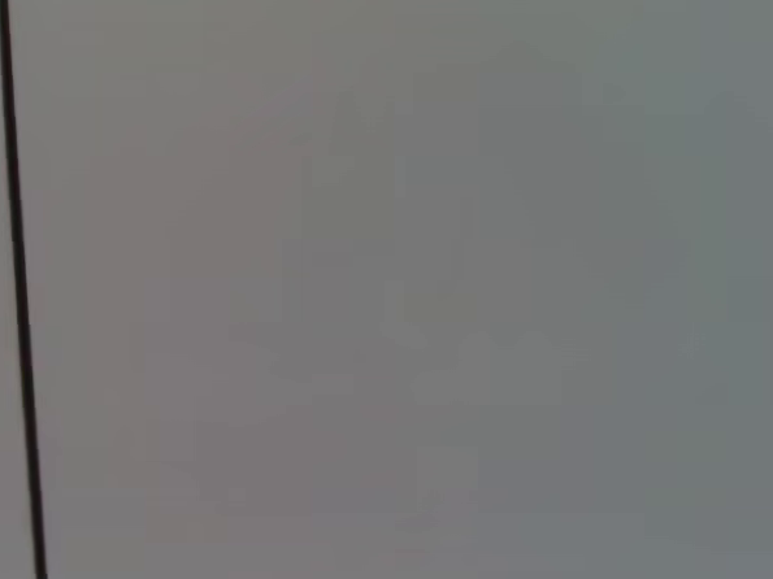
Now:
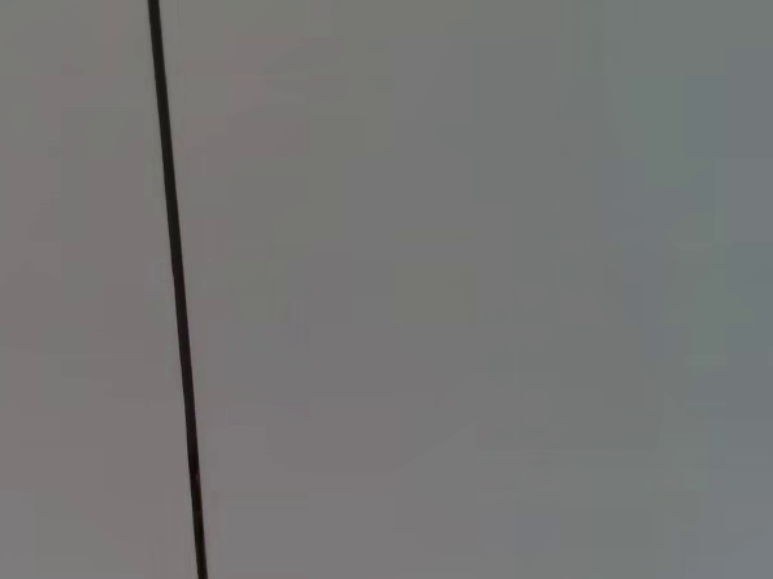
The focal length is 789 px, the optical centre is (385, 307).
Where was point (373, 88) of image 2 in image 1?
[238, 242]
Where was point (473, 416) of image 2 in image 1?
[345, 575]
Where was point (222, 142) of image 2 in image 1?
[78, 295]
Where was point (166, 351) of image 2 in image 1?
[11, 515]
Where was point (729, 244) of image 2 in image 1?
[596, 394]
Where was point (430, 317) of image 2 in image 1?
[299, 472]
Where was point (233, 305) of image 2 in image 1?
[86, 464]
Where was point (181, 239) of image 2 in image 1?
[30, 395]
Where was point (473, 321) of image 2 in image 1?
[344, 475]
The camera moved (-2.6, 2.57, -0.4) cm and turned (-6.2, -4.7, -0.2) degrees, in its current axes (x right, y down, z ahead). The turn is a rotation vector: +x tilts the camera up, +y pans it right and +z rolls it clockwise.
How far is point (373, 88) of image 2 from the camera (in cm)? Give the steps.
Match in image 1: (238, 242)
Lens distortion: small
Without the rotation = (238, 242) rotated by (6.2, 4.7, 0.2) degrees = (303, 156)
Shift in x = 303 - 373 = -70 px
Pixels from centre = 303 - 385 = -82 px
Depth = (focal length * move right - pixels from centre * move ahead) / shift = (789 * (-2.6) - (-82) * (-0.4)) / (-70) = (-2051.4 - 32.8) / (-70) = -2084.2 / (-70) = 29.8 cm
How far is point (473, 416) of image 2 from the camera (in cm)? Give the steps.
Match in image 1: (345, 575)
Lens distortion: small
Without the rotation = (345, 575) rotated by (6.2, 4.7, 0.2) degrees = (409, 483)
Shift in y = 483 - 416 = 67 px
Pixels from centre = 483 - 307 = 176 px
Depth = (focal length * move down - pixels from centre * move ahead) / shift = (789 * 2.57 - 176 * (-0.4)) / 67 = (2027.73 - (-70.4)) / 67 = 2098.13 / 67 = 31.3 cm
